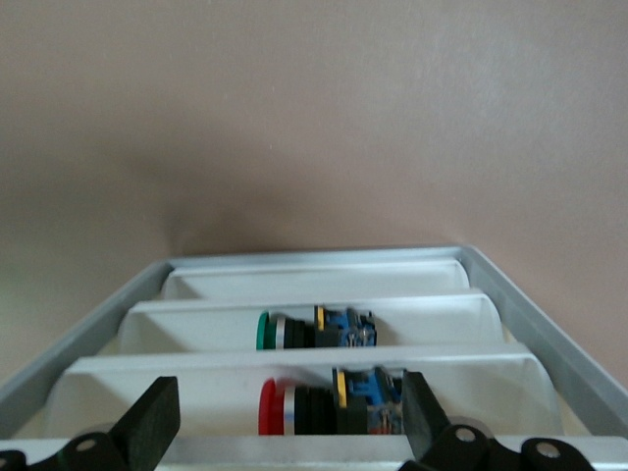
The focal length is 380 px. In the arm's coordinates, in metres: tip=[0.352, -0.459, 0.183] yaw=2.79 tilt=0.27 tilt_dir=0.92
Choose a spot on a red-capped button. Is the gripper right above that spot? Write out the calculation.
Red-capped button: at (324, 404)
Where the gripper would land: (322, 237)
Offset right in the picture ≈ 0.012 m
Offset up in the picture ≈ -0.025 m
Picture right, in the arm's axes = (cos(yaw), sin(yaw)) = (cos(2.79), sin(2.79)) = (-0.939, 0.344)
Picture up, in the arm's axes = (-sin(yaw), cos(yaw)) = (-0.344, -0.939)
Move = offset right × picture right + offset up × picture up = 0.012 × (-0.939, 0.344) + (-0.025) × (-0.344, -0.939) = (-0.003, 0.028) m
New position = tip + move = (0.352, -0.459) + (-0.003, 0.028) = (0.349, -0.431) m
Length of the move = √((-0.003)² + 0.028²) = 0.028 m
Lined up (within 0.02 m)? 0.028 ≥ 0.02, so no
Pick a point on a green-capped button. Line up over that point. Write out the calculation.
Green-capped button: at (314, 331)
Where the gripper would land: (322, 237)
Offset right in the picture ≈ 0.002 m
Offset up in the picture ≈ -0.028 m
Picture right, in the arm's axes = (cos(yaw), sin(yaw)) = (cos(2.79), sin(2.79)) = (-0.939, 0.344)
Picture up, in the arm's axes = (-sin(yaw), cos(yaw)) = (-0.344, -0.939)
Move = offset right × picture right + offset up × picture up = 0.002 × (-0.939, 0.344) + (-0.028) × (-0.344, -0.939) = (0.008, 0.027) m
New position = tip + move = (0.352, -0.459) + (0.008, 0.027) = (0.360, -0.432) m
Length of the move = √(0.008² + 0.027²) = 0.028 m
Already lined up (within 0.02 m)? 0.028 ≥ 0.02, so no
